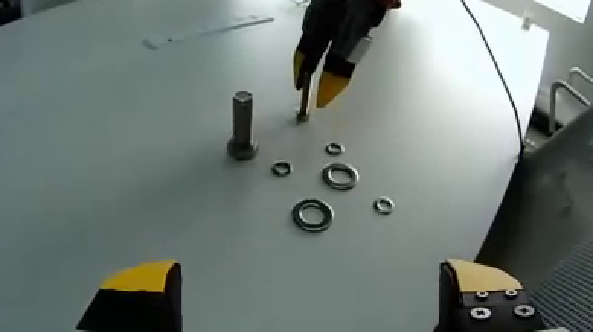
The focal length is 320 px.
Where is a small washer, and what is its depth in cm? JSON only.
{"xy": [302, 204], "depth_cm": 28.1}
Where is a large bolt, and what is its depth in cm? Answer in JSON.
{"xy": [241, 146], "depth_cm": 32.1}
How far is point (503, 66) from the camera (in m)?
0.679
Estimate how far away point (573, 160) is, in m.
0.270
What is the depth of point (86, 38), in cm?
56.8
